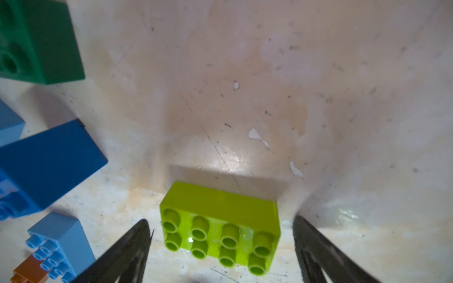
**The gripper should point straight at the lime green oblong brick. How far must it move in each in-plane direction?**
left: 1 mm; up: 12 mm

